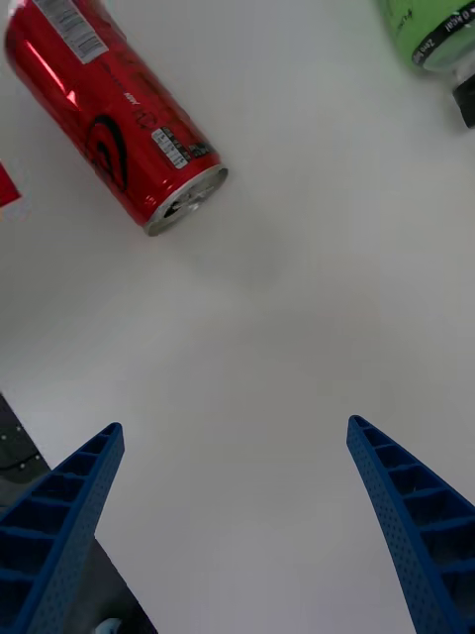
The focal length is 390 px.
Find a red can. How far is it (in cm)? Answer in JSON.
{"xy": [76, 62], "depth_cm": 15.9}
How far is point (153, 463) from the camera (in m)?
0.229
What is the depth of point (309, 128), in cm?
21.8
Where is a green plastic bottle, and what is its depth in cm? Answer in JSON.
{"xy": [439, 36], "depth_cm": 17.9}
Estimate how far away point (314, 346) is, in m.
0.229
